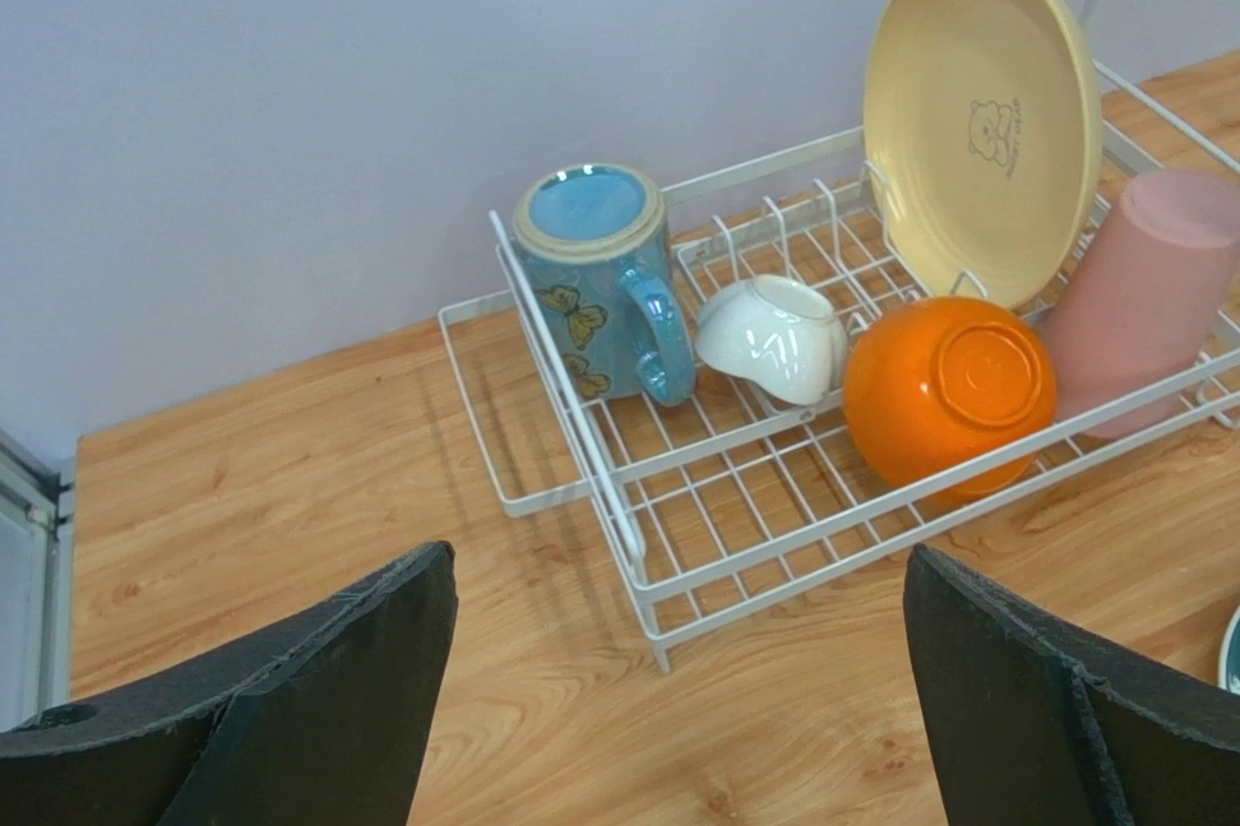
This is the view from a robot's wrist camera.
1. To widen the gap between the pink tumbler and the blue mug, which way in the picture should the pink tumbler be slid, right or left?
right
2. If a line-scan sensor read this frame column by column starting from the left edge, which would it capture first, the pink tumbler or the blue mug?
the blue mug
